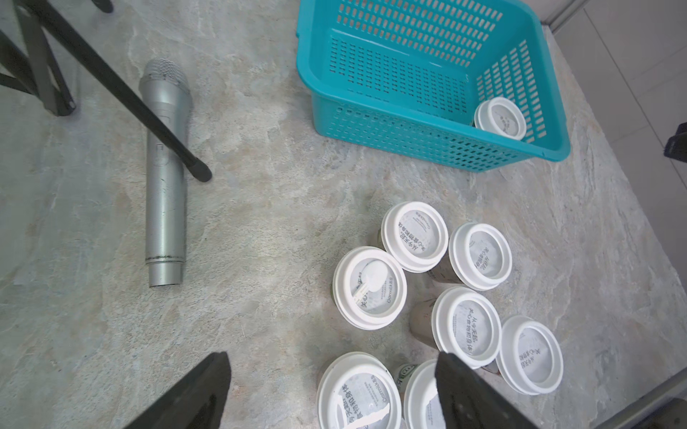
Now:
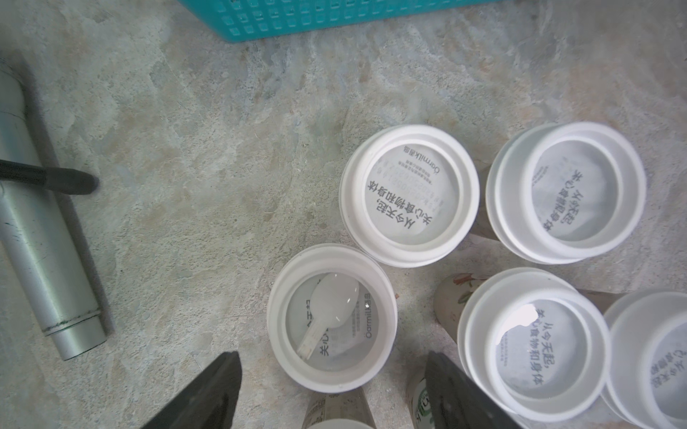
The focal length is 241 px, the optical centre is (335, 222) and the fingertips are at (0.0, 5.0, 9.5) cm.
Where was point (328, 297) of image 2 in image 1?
[373, 272]
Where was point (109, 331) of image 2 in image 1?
[181, 279]
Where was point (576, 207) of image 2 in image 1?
[486, 263]
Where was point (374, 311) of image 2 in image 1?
[394, 287]
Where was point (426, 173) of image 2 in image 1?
[424, 227]
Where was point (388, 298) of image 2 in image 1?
[403, 281]
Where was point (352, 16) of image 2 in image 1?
[387, 148]
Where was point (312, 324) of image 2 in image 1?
[361, 286]
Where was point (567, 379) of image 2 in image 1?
[483, 349]
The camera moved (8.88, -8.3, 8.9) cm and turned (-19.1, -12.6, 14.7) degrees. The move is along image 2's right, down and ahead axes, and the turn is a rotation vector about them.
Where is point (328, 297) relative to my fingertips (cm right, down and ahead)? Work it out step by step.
Match in image 1: (373, 272)
Lens distortion: small
With the camera's turn undone = (373, 272) rotated by (19.1, 12.6, -14.7) degrees = (431, 173)
Parallax in y = 173 - 297 = -124 px
Pixels from centre = 173 - 222 = -49 px
Depth = (focal length * move down - pixels from centre * move ahead) / parallax = (241 * (-8.3) - (-49) * 8.9) / (-124) = (-2000.3 - (-436.1)) / (-124) = -1564.2 / (-124) = 12.6 cm
Right of the camera ≈ -0.4 cm
Down from the camera ≈ 3.7 cm
Offset = (right, down, depth) - fingertips = (-0.4, 3.7, 12.6) - (0.0, 5.0, 9.5) = (-0.4, -1.3, 3.1) cm
Between the fingers? no
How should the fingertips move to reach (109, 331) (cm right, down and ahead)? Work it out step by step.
Match in image 1: (181, 279)
Lens distortion: small
With the camera's turn undone = (181, 279) rotated by (19.1, 12.6, -14.7) degrees = (258, 222)
Parallax in x = 258 - 109 = 149 px
Pixels from centre = 258 - 335 = -77 px
Depth = (focal length * move right - pixels from centre * move ahead) / parallax = (241 * 8.88 - (-77) * 8.9) / 149 = (2140.08 - (-685.3)) / 149 = 2825.38 / 149 = 19.0 cm
Right of the camera ≈ -17.9 cm
Down from the camera ≈ 8.0 cm
Offset = (right, down, depth) - fingertips = (-17.9, 8.0, 19.0) - (0.0, 5.0, 9.5) = (-17.9, 3.0, 9.5) cm
Between the fingers? no
